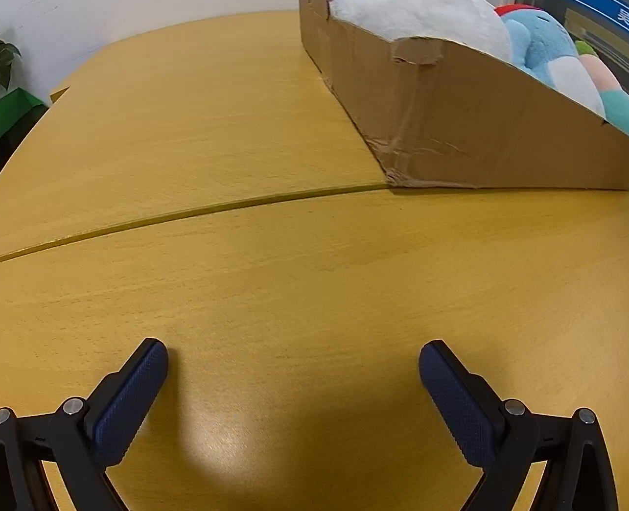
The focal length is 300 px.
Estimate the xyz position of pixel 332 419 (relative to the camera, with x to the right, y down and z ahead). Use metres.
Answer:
(0.008, 0.066, 0.109)

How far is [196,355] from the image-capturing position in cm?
12.1

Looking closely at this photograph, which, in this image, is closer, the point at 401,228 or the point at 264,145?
the point at 401,228

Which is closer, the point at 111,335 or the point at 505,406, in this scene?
the point at 505,406

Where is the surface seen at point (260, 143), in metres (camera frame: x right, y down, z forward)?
(-0.039, -0.083, 0.210)

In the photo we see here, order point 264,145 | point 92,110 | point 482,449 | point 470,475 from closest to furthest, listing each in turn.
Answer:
1. point 482,449
2. point 470,475
3. point 264,145
4. point 92,110

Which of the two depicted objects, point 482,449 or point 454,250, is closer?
point 482,449

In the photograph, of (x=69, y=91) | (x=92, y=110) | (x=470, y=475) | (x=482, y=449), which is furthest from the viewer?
(x=69, y=91)

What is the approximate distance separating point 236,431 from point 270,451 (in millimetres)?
16

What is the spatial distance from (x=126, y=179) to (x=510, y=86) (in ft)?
0.855

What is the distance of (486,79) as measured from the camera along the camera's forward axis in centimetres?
12.2

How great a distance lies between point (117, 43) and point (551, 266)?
955 millimetres

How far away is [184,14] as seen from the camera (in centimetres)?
57.6

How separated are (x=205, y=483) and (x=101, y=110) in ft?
1.219

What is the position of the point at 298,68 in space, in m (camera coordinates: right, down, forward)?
(-0.015, -0.222, 0.309)

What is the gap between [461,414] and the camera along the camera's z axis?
78 millimetres

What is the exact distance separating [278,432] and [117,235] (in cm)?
14.4

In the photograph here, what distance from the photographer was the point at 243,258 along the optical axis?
152mm

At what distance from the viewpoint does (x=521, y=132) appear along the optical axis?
0.515 ft

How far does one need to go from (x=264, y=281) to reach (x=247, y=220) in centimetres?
4.1

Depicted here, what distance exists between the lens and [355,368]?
0.122 metres

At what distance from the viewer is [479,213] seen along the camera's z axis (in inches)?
7.06

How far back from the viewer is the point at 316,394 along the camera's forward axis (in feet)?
0.377
